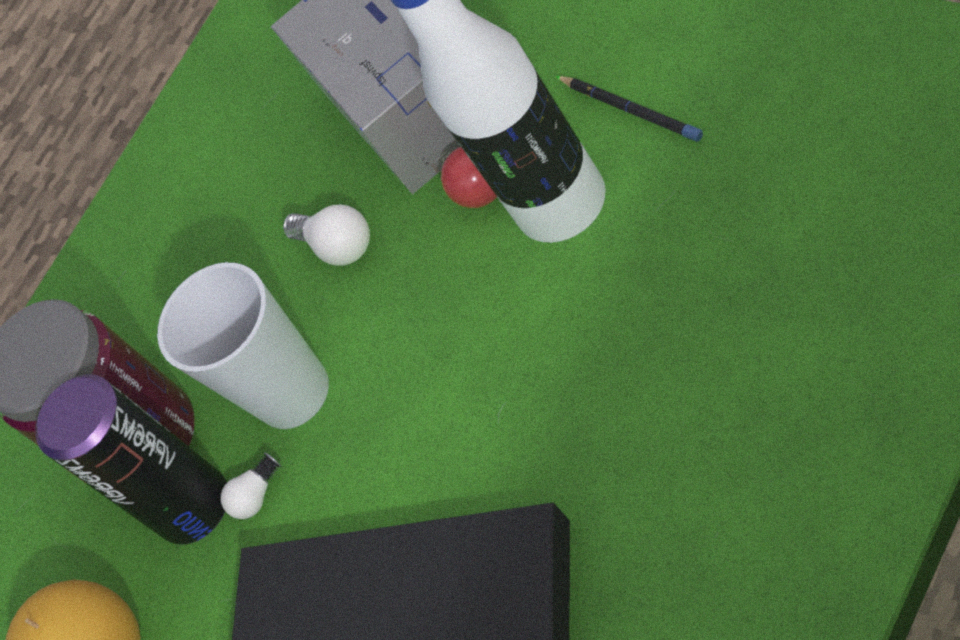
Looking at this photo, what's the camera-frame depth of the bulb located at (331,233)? The camera is 112.0 cm from the bulb located at (331,233).
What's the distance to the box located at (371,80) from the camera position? Its depth is about 111.5 cm.
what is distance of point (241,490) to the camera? Looks like 106.6 cm.
